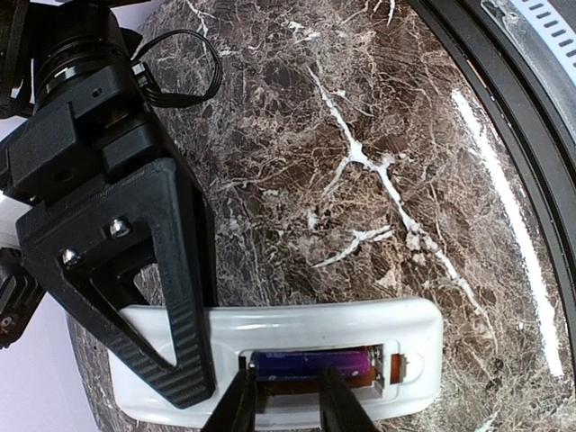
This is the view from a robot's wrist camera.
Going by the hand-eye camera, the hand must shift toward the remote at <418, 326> up.
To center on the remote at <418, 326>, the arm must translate right.
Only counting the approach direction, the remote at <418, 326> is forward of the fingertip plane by 1.3 centimetres.
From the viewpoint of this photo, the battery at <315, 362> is 9.4 centimetres away.
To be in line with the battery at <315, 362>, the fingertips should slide 0.9 centimetres right.
